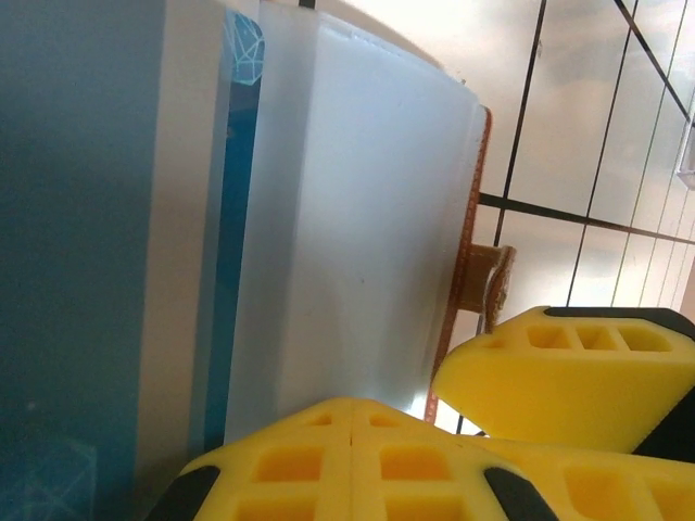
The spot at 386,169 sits 0.09 meters from the camera.
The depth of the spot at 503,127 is 0.15 meters.
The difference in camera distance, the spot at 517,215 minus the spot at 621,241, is -0.12 meters.
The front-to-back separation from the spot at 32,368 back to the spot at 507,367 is 0.06 meters.
